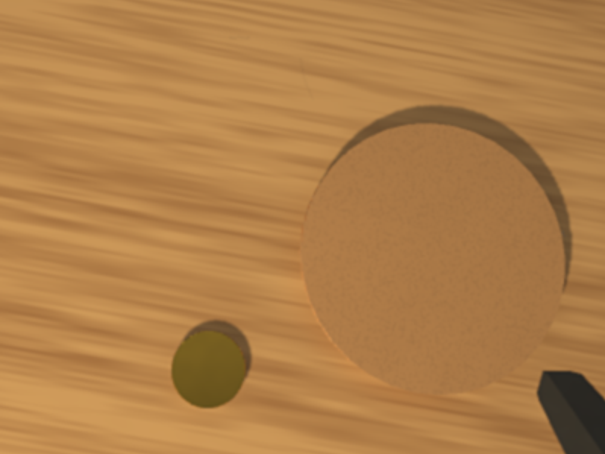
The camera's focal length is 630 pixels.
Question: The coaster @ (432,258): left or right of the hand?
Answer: right

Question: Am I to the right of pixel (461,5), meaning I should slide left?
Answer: no

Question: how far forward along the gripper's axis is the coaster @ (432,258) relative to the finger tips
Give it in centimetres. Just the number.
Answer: 8.6

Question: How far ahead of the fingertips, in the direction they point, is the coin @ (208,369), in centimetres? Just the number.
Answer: 6.6

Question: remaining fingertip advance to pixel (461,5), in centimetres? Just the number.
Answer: 14.1

